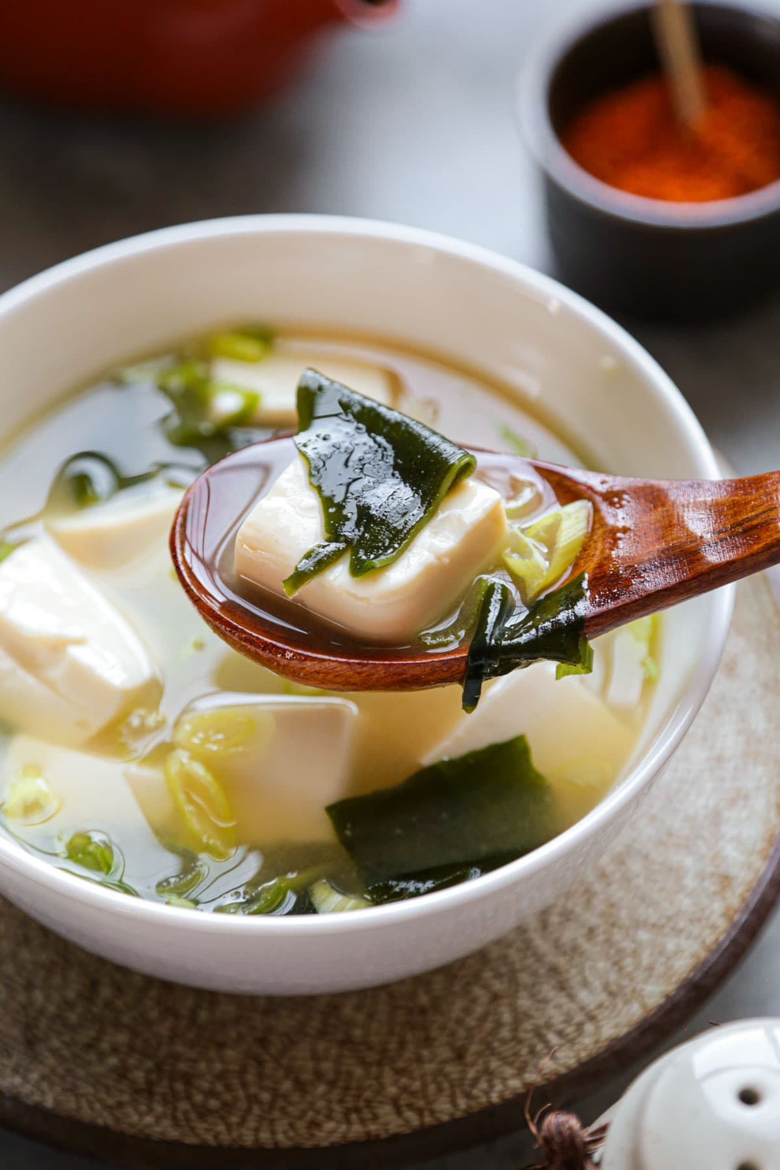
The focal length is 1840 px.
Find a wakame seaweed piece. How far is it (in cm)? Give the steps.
Pixel: (449, 814)
Endpoints: (342, 842), (550, 789)
Span in pixels = sqrt((550 - 342)^2 + (842 - 789)^2) = 215 px
Actual span ≈ 2.4 cm
Distance from the camera = focal length * actual span / span in pixels = 1840 * 2.4 / 215 = 20.5 cm
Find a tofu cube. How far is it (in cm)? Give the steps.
Pixel: (378, 589)
Endpoints: (235, 551), (490, 563)
Span in pixels = sqrt((490 - 235)^2 + (563 - 551)^2) = 255 px
Actual span ≈ 2.8 cm
Distance from the camera = focal length * actual span / span in pixels = 1840 * 2.8 / 255 = 20.2 cm
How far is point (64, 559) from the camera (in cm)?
23.0
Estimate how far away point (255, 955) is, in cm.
18.2
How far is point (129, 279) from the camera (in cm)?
24.1
